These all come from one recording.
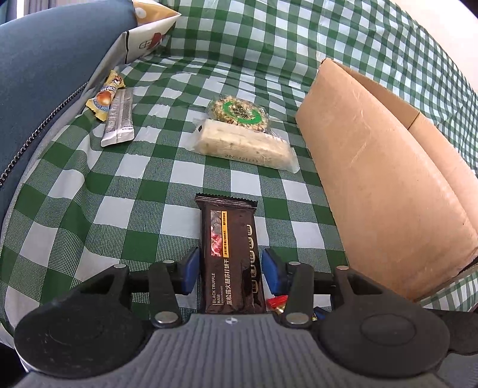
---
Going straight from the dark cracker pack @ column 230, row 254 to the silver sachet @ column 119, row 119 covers 21.6 centimeters.
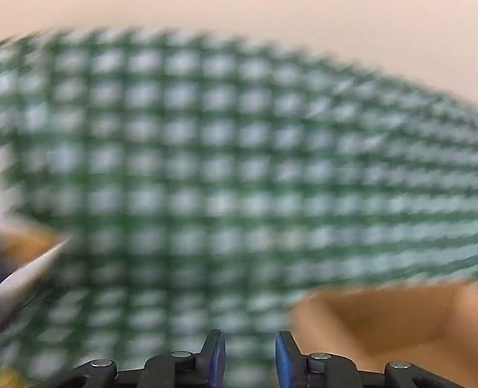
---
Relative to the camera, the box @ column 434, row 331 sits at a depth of 45.2 centimeters.
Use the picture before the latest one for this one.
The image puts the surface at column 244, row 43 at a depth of 42.4 centimeters.
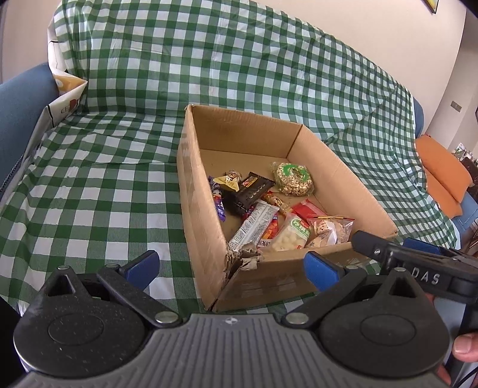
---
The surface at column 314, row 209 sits 40.9 centimeters from the camera.
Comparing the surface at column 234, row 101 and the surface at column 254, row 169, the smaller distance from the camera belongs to the surface at column 254, row 169.
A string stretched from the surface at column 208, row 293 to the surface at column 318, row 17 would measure 105.2 centimeters.
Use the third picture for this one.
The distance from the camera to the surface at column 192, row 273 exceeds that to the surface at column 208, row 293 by 5.9 centimeters.
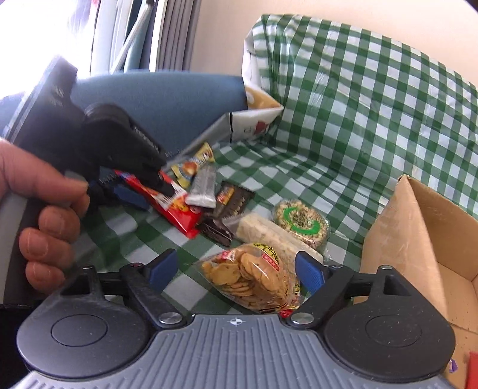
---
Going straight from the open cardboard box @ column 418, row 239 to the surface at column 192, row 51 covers 107.7 centimeters.
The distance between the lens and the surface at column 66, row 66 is 11.0 centimeters.
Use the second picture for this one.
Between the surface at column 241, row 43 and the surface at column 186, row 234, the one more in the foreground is the surface at column 186, row 234.
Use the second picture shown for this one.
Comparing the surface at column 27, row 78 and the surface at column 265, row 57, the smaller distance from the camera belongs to the surface at column 27, row 78.
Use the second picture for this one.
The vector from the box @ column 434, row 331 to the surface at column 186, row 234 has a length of 39.6 centimeters.
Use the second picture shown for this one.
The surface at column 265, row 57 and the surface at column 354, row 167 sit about 26.1 centimeters from each other.
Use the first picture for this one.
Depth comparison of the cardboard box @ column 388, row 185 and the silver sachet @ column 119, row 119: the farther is the silver sachet.
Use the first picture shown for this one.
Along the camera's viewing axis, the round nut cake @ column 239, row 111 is 28.8 centimeters out.
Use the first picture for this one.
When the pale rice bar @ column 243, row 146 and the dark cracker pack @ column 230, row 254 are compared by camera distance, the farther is the pale rice bar.
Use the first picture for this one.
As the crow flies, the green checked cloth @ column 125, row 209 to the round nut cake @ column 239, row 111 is 19.8 centimeters.
